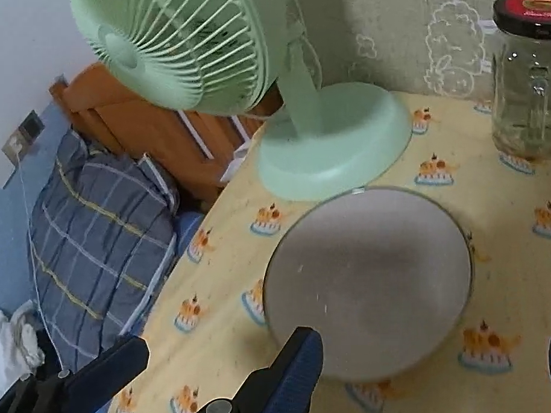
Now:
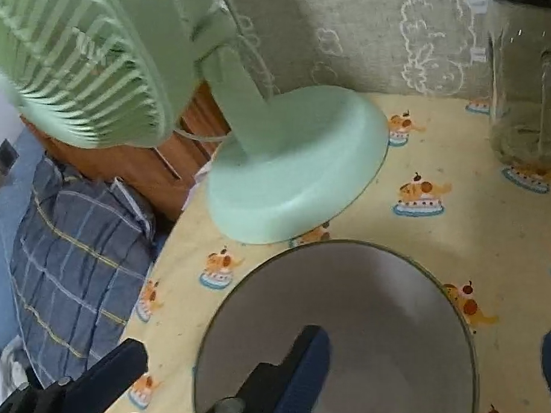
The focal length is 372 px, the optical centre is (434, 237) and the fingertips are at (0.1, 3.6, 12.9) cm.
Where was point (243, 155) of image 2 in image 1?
[294, 132]
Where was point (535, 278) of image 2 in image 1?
[520, 233]
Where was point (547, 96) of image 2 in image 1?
[532, 100]
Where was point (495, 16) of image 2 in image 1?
[499, 40]
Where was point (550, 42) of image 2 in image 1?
[536, 61]
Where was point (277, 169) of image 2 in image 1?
[322, 145]
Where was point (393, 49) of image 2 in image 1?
[418, 57]
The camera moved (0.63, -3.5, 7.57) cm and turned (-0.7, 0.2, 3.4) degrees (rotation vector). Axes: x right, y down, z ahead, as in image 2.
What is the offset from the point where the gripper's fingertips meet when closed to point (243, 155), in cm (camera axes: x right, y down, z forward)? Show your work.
In image 1: (294, 132)
Lens distortion: too large to triangulate
Depth ~ 28.5 cm
Right of the camera ~ -16.4 cm
Down from the camera ~ -7.0 cm
From the fingertips = (right, down, depth) - fingertips = (-16.4, -7.0, 28.5) - (0.1, 3.6, 12.9) = (-16.5, -10.6, 15.6) cm
Between the fingers? no
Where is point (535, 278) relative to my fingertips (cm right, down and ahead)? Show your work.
In image 1: (520, 233)
Lens distortion: small
Without the rotation = (520, 233) rotated by (0.7, -0.2, -3.4) degrees = (518, 223)
Parallax in y = 223 - 278 = -55 px
Pixels from centre = 223 - 237 = -14 px
Depth = (focal length * move down - pixels from centre * move ahead) / parallax = (372 * (-3.5) - (-14) * 7.57) / (-55) = (-1302 - (-105.98)) / (-55) = -1196.02 / (-55) = 21.7 cm
Right of the camera ~ 6.0 cm
Down from the camera ~ 2.5 cm
From the fingertips = (right, down, depth) - fingertips = (6.0, 2.5, 21.7) - (0.1, 3.6, 12.9) = (5.9, -1.1, 8.8) cm
Between the fingers? no
